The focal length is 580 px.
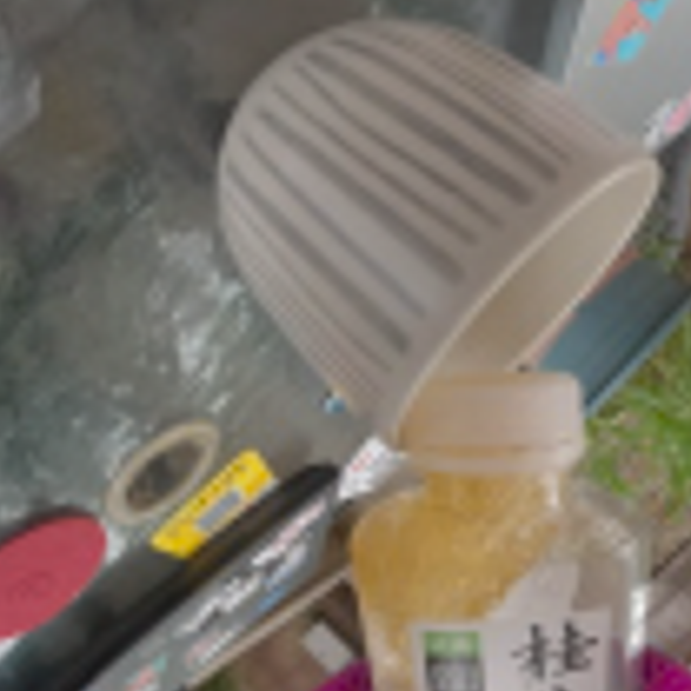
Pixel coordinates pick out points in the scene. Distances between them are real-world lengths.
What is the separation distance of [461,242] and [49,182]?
102 mm

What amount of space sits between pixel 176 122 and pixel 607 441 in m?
3.129

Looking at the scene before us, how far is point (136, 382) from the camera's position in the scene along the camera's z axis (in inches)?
8.34

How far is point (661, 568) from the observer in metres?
2.792

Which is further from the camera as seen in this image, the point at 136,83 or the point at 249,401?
the point at 249,401

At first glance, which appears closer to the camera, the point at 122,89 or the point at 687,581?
the point at 122,89

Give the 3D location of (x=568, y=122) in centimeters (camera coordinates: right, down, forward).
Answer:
(4.2, -4.6, 10.6)

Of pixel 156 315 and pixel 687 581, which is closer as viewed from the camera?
pixel 156 315

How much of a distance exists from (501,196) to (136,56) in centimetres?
9.2

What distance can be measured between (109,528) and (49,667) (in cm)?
14.3

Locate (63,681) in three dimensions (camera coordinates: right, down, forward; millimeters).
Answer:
(-207, 203, 300)

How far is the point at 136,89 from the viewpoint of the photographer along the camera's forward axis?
0.409 feet

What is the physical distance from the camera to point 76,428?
201mm

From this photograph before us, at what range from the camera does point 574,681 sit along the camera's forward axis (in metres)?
0.083

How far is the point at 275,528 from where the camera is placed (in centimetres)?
38.9

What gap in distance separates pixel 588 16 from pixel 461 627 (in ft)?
0.743

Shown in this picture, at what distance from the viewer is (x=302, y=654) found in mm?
4068

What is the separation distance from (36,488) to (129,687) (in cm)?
30.3

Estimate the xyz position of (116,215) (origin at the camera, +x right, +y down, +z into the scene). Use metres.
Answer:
(-0.066, -0.037, 0.151)

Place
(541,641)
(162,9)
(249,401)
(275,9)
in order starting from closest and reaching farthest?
(541,641)
(162,9)
(275,9)
(249,401)

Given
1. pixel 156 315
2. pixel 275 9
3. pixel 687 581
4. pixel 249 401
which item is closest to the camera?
pixel 275 9

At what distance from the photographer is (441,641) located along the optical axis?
0.292 ft

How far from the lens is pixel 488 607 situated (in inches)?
3.43
